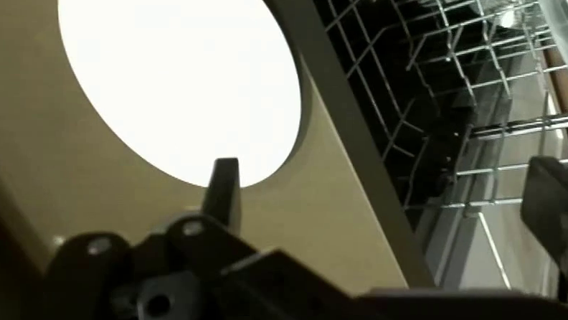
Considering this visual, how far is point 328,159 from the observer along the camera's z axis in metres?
0.363

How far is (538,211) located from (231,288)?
0.103 meters

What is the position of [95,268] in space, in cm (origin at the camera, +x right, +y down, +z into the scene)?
(-3.6, 2.1, 10.3)

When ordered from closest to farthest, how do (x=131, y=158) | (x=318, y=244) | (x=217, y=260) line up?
(x=217, y=260), (x=318, y=244), (x=131, y=158)

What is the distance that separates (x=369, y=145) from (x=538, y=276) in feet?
1.596

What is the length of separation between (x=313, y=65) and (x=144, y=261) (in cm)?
24.2

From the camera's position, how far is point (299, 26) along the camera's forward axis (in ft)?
1.083

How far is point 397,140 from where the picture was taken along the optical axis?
617 millimetres

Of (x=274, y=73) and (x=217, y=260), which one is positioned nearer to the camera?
(x=217, y=260)

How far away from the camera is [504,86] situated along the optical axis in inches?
24.65

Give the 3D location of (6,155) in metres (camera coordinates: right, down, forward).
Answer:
(-0.310, -0.006, 0.591)

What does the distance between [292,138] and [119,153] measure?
0.207 meters

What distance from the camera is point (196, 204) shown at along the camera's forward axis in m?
0.474

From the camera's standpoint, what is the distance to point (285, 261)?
3.87 inches

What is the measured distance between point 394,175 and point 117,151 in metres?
0.290

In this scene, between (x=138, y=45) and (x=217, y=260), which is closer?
(x=217, y=260)

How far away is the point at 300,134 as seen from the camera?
1.164 ft

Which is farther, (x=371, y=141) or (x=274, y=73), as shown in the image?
(x=371, y=141)

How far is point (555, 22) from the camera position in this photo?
448 millimetres

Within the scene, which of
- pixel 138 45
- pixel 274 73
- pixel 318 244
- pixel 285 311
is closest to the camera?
pixel 285 311

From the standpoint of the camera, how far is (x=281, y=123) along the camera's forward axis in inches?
13.76

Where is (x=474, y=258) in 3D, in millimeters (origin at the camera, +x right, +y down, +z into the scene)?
(203, 105, 567)

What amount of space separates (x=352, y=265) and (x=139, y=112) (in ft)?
0.670
